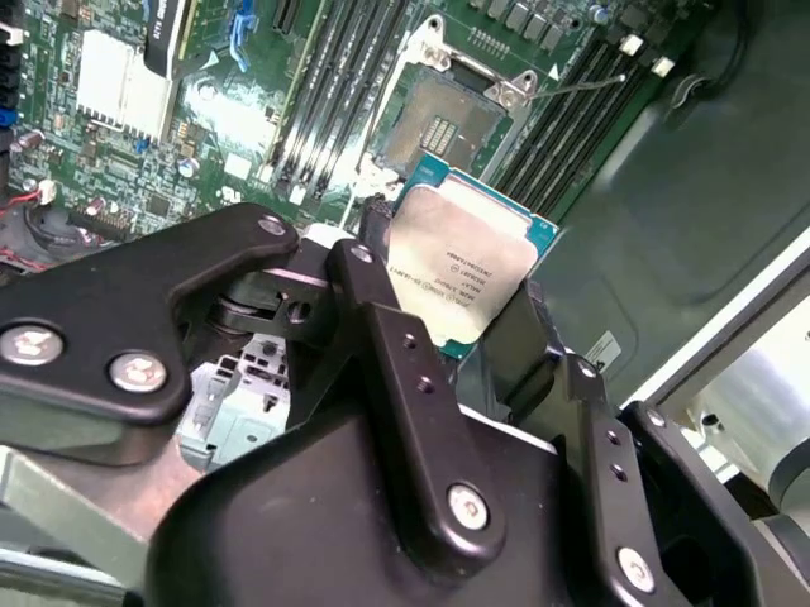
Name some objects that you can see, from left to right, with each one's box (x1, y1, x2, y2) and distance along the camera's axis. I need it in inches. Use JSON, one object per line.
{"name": "green motherboard", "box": [10, 0, 715, 240], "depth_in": 10.6}
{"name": "white plastic part", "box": [38, 180, 57, 205], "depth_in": 11.5}
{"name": "black memory slot", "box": [272, 1, 351, 181], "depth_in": 11.1}
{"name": "black memory slot", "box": [300, 1, 385, 185], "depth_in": 9.8}
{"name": "black memory slot", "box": [315, 0, 410, 197], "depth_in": 9.8}
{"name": "metal CPU socket", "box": [382, 71, 506, 176], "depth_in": 10.6}
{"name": "black memory slot", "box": [497, 39, 608, 195], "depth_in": 10.9}
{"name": "black memory slot", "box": [510, 48, 616, 204], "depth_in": 9.9}
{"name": "black memory slot", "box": [521, 53, 633, 207], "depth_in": 10.6}
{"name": "black memory slot", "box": [538, 66, 648, 214], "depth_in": 10.0}
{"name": "white plastic part", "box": [619, 34, 644, 57], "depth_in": 9.1}
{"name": "white plastic part", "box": [652, 57, 675, 78], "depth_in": 9.3}

